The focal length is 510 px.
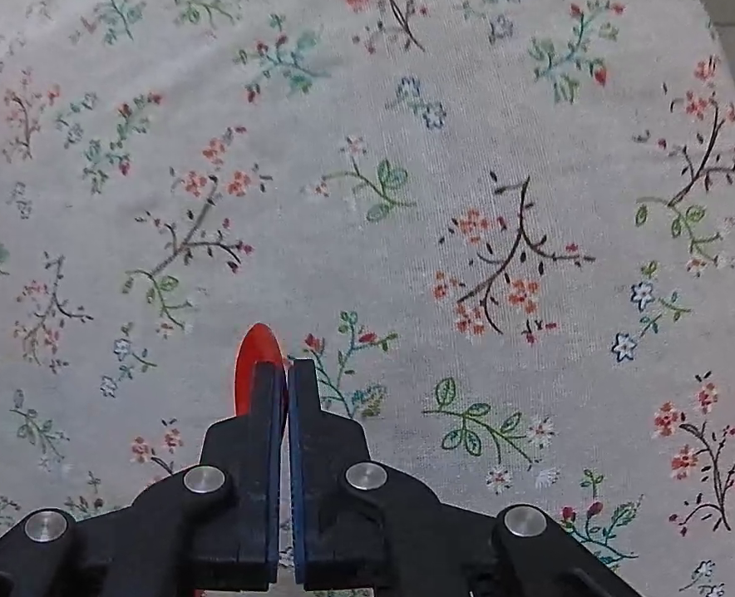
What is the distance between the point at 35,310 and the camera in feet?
0.69

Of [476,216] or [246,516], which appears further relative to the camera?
[476,216]

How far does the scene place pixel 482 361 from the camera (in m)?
0.17

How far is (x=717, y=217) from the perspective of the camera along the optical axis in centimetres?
15.3

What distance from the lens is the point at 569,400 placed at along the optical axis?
16.3 cm

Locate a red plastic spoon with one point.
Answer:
(254, 352)

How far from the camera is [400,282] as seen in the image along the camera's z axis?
178mm

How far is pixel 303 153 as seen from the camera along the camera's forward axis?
0.617 feet

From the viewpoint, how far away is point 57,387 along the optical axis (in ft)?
0.67

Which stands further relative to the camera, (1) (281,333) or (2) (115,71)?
(2) (115,71)

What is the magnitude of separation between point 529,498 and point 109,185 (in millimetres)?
216

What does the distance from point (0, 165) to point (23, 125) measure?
27 millimetres

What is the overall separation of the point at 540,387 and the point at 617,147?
88 mm

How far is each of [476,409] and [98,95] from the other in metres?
0.22

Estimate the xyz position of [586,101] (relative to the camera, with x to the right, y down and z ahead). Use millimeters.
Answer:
(83, -69, 166)

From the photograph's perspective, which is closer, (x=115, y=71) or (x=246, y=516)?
(x=246, y=516)

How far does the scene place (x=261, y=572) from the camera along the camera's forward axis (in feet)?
0.23

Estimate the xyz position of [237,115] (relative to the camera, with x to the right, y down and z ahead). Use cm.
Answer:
(-5.2, -7.5, 19.5)
